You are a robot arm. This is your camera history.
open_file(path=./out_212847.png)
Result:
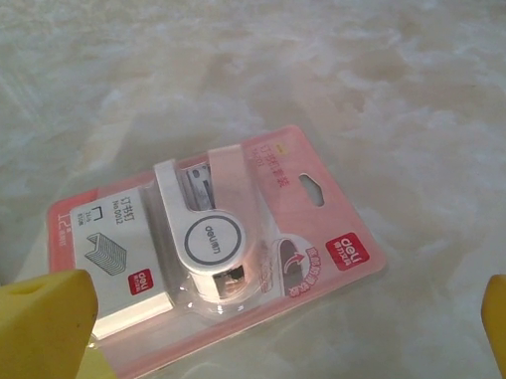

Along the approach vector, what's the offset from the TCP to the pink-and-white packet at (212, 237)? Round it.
roughly 5 cm
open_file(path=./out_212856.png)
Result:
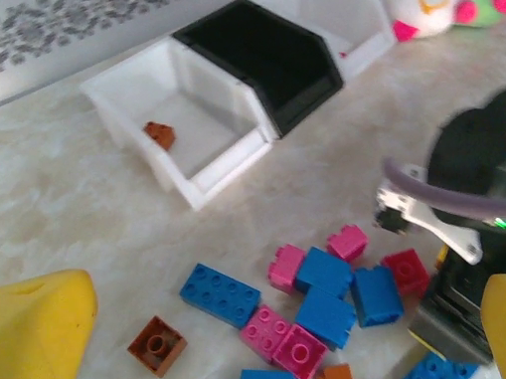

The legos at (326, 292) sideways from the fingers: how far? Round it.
right: 3 cm
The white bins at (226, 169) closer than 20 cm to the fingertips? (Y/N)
N
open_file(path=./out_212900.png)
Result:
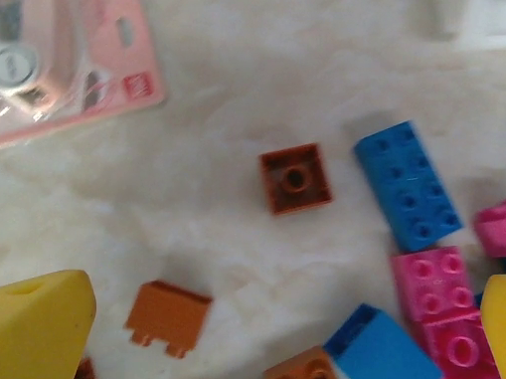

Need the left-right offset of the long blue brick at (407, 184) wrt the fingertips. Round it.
right: 6 cm
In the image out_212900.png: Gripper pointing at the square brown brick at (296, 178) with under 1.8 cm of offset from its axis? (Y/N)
N
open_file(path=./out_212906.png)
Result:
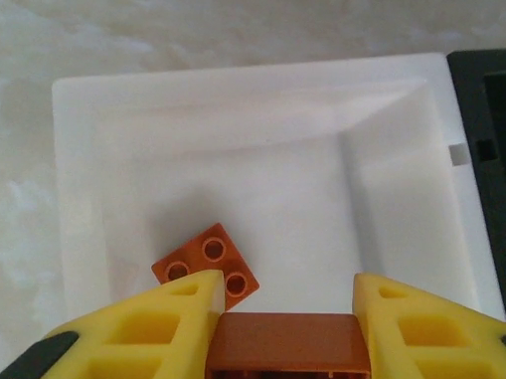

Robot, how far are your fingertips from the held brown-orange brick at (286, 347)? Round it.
roughly 2 cm
